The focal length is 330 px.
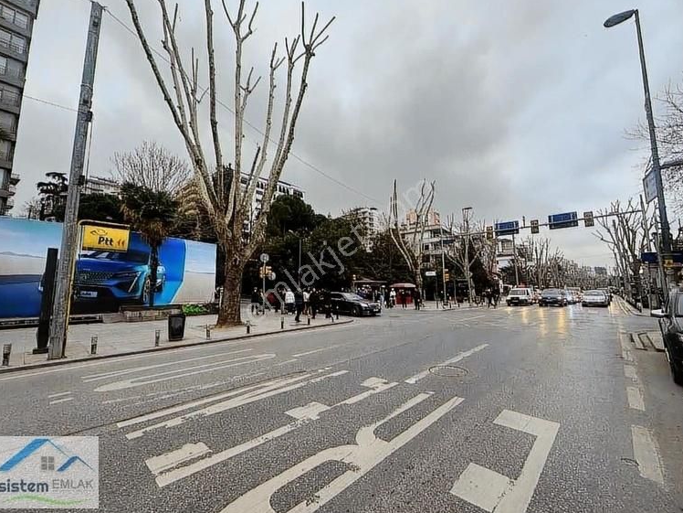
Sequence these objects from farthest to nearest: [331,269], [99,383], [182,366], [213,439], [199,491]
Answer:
1. [331,269]
2. [182,366]
3. [99,383]
4. [213,439]
5. [199,491]

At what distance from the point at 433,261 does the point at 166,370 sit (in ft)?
179

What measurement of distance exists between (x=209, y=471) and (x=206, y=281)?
21077 millimetres

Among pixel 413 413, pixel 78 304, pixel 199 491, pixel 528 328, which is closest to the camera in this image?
pixel 199 491

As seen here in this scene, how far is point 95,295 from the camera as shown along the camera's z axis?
17352 mm

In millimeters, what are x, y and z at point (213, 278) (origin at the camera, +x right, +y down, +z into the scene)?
(-8739, 1490, 22943)

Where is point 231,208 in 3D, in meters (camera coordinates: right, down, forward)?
(-4.87, -2.15, 14.93)

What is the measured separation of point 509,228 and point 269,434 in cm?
2973

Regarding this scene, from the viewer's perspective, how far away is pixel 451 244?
51.5 metres

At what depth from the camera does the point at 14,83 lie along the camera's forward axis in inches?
1388

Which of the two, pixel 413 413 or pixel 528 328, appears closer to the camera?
pixel 413 413

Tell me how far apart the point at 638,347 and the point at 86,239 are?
23.0 metres

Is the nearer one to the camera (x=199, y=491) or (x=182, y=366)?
(x=199, y=491)

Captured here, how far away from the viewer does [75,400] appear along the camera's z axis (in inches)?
200

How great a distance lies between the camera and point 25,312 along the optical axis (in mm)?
15277

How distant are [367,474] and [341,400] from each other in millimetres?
1901

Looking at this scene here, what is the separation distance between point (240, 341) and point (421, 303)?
25.0 m

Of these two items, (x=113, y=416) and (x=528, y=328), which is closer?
(x=113, y=416)

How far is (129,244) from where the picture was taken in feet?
61.1

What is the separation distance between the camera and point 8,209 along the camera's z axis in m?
39.2

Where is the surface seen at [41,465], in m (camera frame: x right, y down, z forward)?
(-2.80, 1.95, 3.16)

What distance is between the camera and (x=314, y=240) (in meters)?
33.7

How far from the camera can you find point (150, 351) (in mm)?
9606
